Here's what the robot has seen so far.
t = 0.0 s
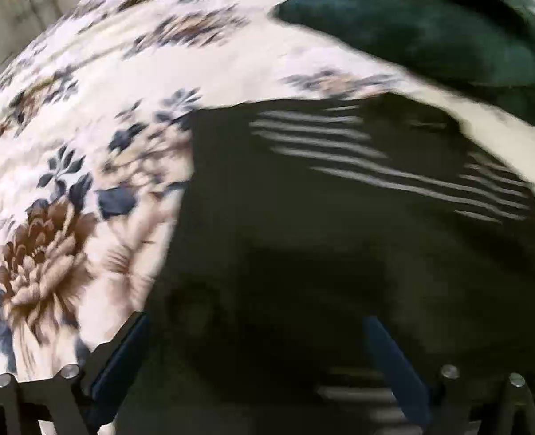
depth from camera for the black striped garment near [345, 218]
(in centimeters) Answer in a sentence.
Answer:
The black striped garment near [345, 218] is at a depth of 21.2 cm.
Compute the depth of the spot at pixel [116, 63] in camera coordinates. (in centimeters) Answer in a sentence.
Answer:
From the lens, the spot at pixel [116, 63] is about 35.9 cm away.
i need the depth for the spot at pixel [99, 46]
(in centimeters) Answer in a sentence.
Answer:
The camera depth at the spot at pixel [99, 46] is 37.6 cm.
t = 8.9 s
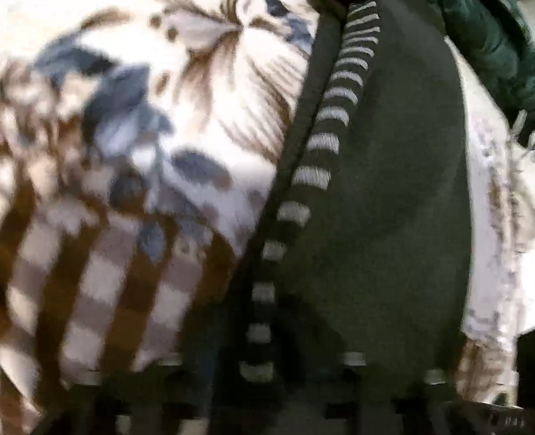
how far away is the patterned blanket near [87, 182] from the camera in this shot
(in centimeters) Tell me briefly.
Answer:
The patterned blanket near [87, 182] sits 8.9 cm from the camera.
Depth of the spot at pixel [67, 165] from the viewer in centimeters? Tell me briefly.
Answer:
The depth of the spot at pixel [67, 165] is 8.5 cm.
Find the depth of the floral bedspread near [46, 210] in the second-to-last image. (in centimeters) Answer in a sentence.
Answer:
The depth of the floral bedspread near [46, 210] in the second-to-last image is 23.7 cm.
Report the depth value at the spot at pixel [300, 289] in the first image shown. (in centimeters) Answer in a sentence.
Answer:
Looking through the camera, the spot at pixel [300, 289] in the first image shown is about 18.7 cm away.
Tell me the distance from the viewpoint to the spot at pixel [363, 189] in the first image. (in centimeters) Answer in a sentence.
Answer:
The spot at pixel [363, 189] in the first image is at a depth of 22.8 cm.
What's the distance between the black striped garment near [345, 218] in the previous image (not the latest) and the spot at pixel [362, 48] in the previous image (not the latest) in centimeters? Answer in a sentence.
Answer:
The straight-line distance between the black striped garment near [345, 218] in the previous image (not the latest) and the spot at pixel [362, 48] in the previous image (not the latest) is 33.7 cm.
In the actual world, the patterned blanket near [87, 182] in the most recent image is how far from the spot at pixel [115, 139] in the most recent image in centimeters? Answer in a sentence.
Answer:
The 3D distance between the patterned blanket near [87, 182] in the most recent image and the spot at pixel [115, 139] in the most recent image comes to 2.1 cm.
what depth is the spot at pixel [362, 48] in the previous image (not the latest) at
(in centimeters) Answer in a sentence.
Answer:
Relative to the camera, the spot at pixel [362, 48] in the previous image (not the latest) sits at a depth of 36.9 cm.
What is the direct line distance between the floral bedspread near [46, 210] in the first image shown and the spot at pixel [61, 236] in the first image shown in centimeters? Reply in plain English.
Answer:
Straight-line distance, the floral bedspread near [46, 210] in the first image shown to the spot at pixel [61, 236] in the first image shown: 4.9 cm.
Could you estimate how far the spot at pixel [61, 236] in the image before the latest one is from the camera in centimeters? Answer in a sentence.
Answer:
Along the camera's viewing axis, the spot at pixel [61, 236] in the image before the latest one is 22.5 cm out.
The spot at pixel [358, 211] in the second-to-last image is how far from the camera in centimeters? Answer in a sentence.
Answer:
The spot at pixel [358, 211] in the second-to-last image sits 21.5 cm from the camera.
